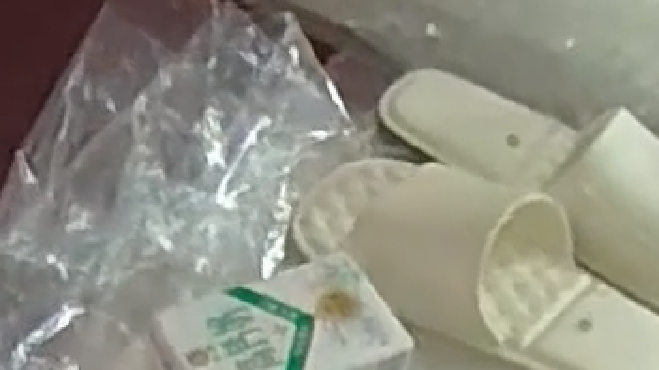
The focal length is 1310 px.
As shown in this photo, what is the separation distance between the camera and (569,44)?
757 mm

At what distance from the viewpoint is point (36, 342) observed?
0.607 metres

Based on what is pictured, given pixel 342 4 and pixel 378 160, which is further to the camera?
pixel 342 4

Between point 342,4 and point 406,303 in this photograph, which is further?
point 342,4

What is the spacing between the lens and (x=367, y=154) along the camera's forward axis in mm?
718

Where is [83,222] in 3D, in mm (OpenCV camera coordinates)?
(-125, 19, 659)

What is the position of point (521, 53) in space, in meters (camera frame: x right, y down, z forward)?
(0.111, -0.076, 0.766)

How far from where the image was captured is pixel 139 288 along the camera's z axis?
0.648m

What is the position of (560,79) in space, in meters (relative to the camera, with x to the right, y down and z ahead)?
(0.133, -0.061, 0.767)

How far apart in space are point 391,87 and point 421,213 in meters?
0.105

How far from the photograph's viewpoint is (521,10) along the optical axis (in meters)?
0.757

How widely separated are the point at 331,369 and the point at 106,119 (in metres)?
0.193

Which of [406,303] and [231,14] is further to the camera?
[231,14]

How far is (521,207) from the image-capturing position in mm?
649

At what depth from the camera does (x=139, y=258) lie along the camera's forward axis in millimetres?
659

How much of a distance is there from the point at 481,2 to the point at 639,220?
16.2 centimetres

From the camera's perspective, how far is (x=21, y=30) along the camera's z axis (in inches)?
32.92

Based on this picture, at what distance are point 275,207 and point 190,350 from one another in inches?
5.01

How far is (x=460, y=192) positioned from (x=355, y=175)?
0.210ft

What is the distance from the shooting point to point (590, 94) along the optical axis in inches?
30.14

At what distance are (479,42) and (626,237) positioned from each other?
15.6cm
